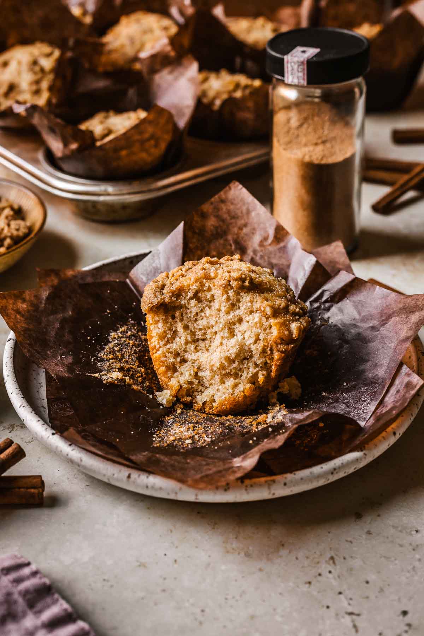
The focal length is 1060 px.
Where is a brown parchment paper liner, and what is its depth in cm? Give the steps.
Location: (135, 140)
Edge pixels: (55, 158), (195, 103)
Size in the image = sqrt((195 - 55)**2 + (158 - 103)**2) = 150 px
Real size ~ 8.1 cm
Distance from the camera = focal length * real size / size in the image = 1060 * 8.1 / 150 = 57.2 cm
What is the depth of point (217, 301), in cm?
43.0
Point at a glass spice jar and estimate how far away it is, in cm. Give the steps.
Location: (318, 133)
Edge pixels: (316, 28), (319, 245)
Size in the image = sqrt((319 - 316)**2 + (245 - 28)**2) = 217 px
Real size ~ 10.8 cm
Distance from the camera = focal length * real size / size in the image = 1060 * 10.8 / 217 = 52.8 cm
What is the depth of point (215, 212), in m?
0.490
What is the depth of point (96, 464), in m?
0.386
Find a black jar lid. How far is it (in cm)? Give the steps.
Location: (319, 62)
Edge pixels: (266, 56), (368, 54)
Size in the image = sqrt((368 - 266)**2 + (56 - 54)**2) = 102 px
Real size ~ 4.8 cm
Distance from the camera = focal length * real size / size in the image = 1060 * 4.8 / 102 = 49.9 cm
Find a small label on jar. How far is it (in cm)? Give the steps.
Location: (298, 65)
Edge pixels: (290, 83), (306, 46)
Size in the image = sqrt((306 - 290)**2 + (83 - 46)**2) = 40 px
Real size ~ 1.9 cm
Distance from the camera = focal length * real size / size in the image = 1060 * 1.9 / 40 = 50.4 cm
